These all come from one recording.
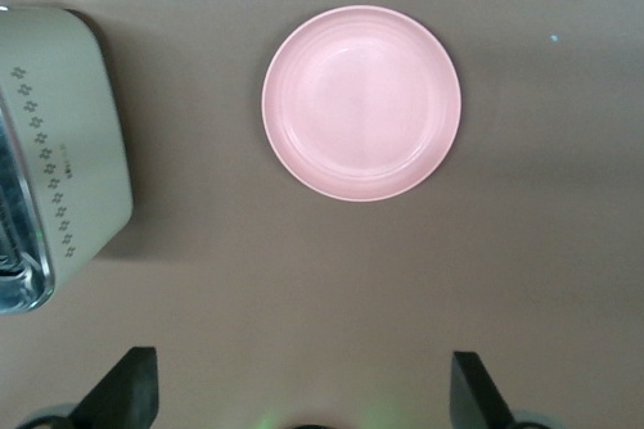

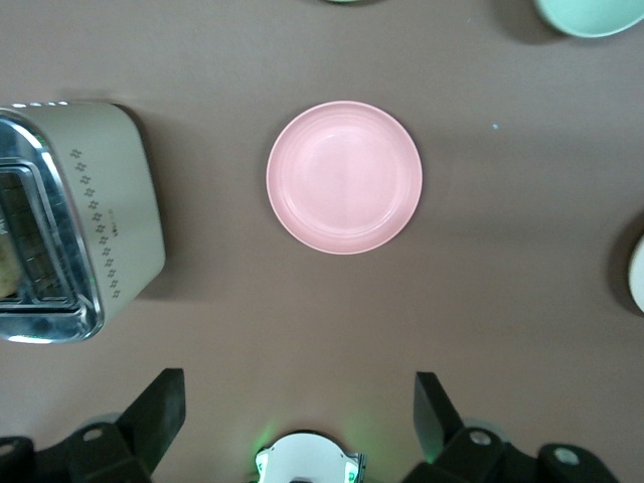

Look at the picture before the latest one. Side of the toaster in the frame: left.
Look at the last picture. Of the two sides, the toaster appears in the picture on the left.
